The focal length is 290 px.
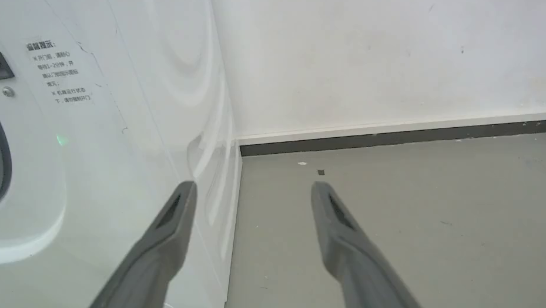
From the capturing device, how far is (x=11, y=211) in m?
0.326

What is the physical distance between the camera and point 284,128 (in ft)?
2.775

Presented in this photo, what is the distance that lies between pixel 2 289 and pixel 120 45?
1.542 ft

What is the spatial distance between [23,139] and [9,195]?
0.106 metres

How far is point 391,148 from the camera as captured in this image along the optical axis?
0.870 meters

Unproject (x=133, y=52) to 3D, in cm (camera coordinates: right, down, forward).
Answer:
(-12.7, -9.3, 26.0)

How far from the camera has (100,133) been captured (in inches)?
9.26

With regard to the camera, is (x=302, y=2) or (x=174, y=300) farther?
(x=302, y=2)

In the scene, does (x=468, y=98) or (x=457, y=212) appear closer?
(x=457, y=212)

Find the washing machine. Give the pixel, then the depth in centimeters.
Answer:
(120,140), 24.0 centimeters

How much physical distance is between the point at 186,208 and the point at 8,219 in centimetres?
40.1

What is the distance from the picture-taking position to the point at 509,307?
49.2 cm

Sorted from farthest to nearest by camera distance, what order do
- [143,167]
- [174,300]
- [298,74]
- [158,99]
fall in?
[298,74], [174,300], [158,99], [143,167]

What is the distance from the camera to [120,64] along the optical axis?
23.4 cm

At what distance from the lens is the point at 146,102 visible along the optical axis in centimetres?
27.5

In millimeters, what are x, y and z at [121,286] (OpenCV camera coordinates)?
(-36, 32, 65)

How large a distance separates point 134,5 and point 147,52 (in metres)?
0.043

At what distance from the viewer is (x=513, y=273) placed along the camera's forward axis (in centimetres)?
54.1
